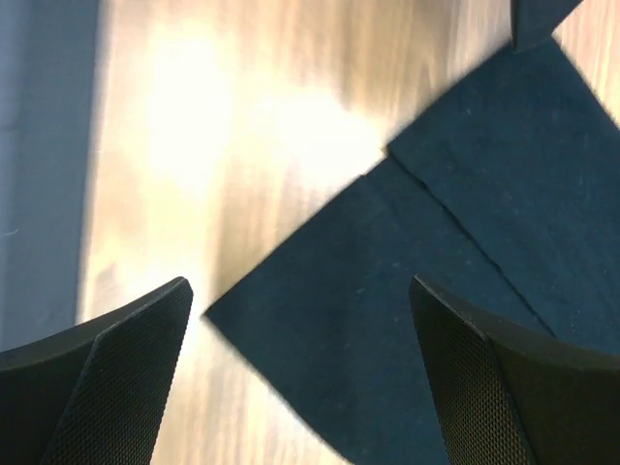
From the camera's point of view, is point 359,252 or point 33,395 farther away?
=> Point 359,252
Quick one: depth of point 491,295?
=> About 23.6 centimetres
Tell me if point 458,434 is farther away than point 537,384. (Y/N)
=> Y
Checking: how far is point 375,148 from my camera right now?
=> About 22.0 centimetres
